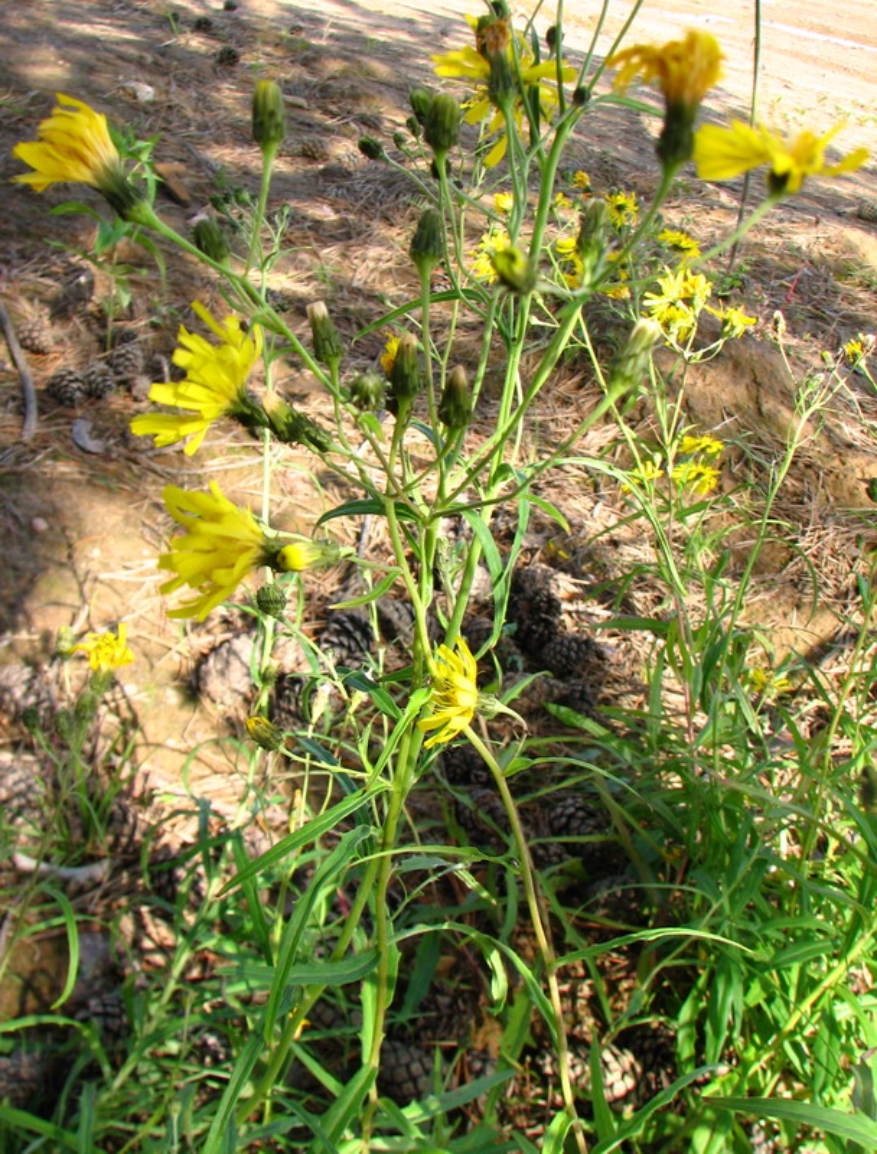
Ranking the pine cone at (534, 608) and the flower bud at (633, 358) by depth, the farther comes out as the pine cone.
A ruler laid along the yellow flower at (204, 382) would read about 0.032 m.
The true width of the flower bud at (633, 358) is 0.007 m.
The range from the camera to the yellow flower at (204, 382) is 0.213 m.
